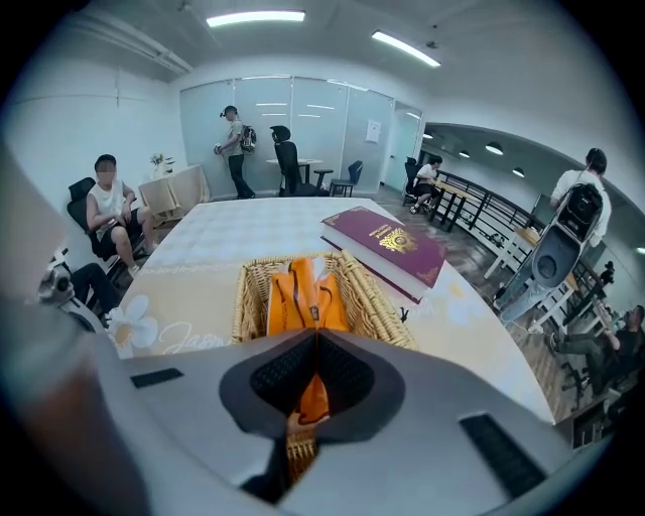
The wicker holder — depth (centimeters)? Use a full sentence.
The camera is separated from the wicker holder by 15.5 centimeters.

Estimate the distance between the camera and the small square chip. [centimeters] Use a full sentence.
I don't see the small square chip anywhere in the frame.

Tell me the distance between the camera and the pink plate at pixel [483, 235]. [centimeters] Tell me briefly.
This photo doesn't show any pink plate.

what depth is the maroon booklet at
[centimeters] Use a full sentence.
Seen from the camera, the maroon booklet lies at a depth of 31.0 centimeters.

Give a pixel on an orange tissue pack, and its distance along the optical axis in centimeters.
[301, 293], 13.4 centimeters

